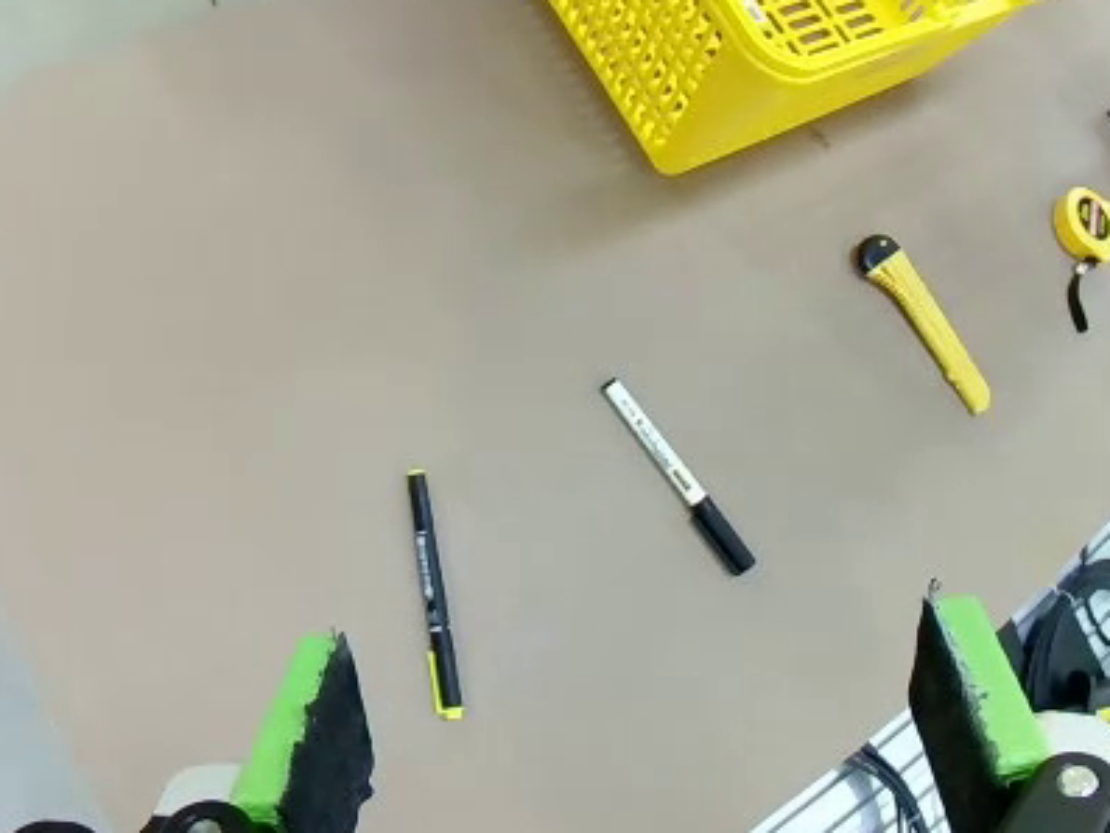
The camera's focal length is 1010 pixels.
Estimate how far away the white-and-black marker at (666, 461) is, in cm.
59.3
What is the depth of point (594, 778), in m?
0.52
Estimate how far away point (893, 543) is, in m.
0.61
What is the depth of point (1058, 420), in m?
0.69
